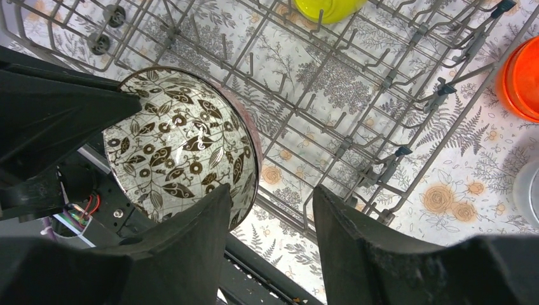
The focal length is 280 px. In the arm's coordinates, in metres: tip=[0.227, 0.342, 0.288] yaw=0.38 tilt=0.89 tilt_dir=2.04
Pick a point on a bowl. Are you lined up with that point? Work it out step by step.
Bowl: pixel (182, 149)
Going straight down, the gripper lands at: (292, 169)
Offset right in the image ≈ -0.081 m
Offset up in the image ≈ 0.025 m
Image right, in the arm's axes = (cos(yaw), sin(yaw)) = (cos(0.38), sin(0.38)) = (0.929, 0.371)
Image up, in the arm's axes = (-sin(yaw), cos(yaw)) = (-0.371, 0.929)
Move = offset right * image right + offset up * image up = -0.081 * (0.929, 0.371) + 0.025 * (-0.371, 0.929) = (-0.085, -0.007) m
New position = tip + move = (0.227, 0.342) + (-0.085, -0.007) = (0.142, 0.335) m
Length of the move = sqrt((-0.085)^2 + (-0.007)^2) = 0.085 m
Lined up (within 0.02 m)? 0.085 >= 0.02, so no
